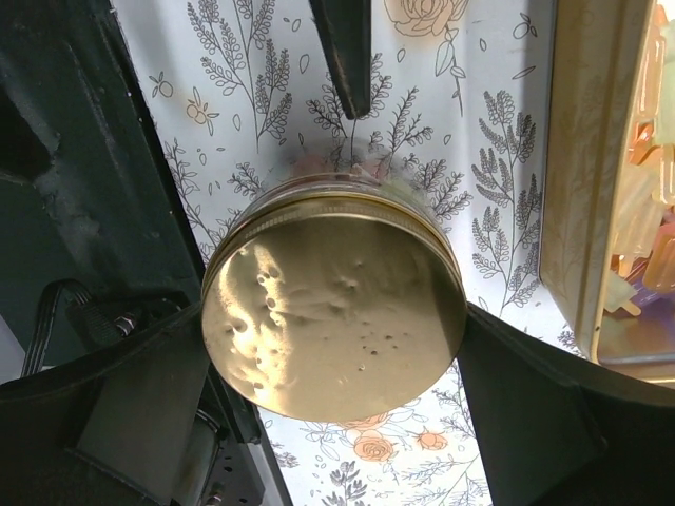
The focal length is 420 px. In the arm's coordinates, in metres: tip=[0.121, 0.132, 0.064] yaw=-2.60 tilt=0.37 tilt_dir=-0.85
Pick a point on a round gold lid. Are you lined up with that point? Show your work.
Round gold lid: pixel (333, 316)
Going straight down, the gripper lands at: (334, 310)
Offset right in the picture ≈ 0.001 m
Offset up in the picture ≈ 0.015 m
Picture right, in the arm's axes = (cos(yaw), sin(yaw)) = (cos(-2.60), sin(-2.60)) = (-0.857, -0.516)
Picture up, in the arm's axes = (-sin(yaw), cos(yaw)) = (0.516, -0.857)
Move = offset right * picture right + offset up * picture up = 0.001 * (-0.857, -0.516) + 0.015 * (0.516, -0.857) = (0.007, -0.013) m
Goal = tip + move = (0.121, 0.132) + (0.007, -0.013) = (0.128, 0.119) m
Length of the move = sqrt(0.007^2 + (-0.013)^2) = 0.015 m
Lined up (within 0.02 m)? 0.015 < 0.02, so yes
